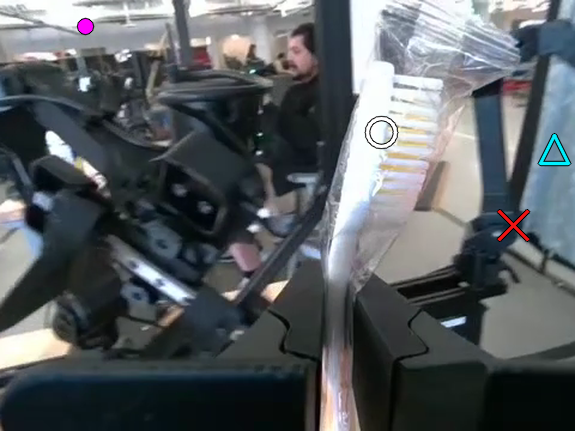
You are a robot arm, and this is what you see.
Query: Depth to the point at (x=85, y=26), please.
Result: 4.15 m
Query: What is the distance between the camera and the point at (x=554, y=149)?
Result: 2.08 m
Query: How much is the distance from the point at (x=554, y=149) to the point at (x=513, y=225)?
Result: 1.92 m
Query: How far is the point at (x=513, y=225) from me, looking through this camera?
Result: 0.57 m
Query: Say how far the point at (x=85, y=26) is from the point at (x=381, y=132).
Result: 5.02 m
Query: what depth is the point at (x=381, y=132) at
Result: 0.09 m
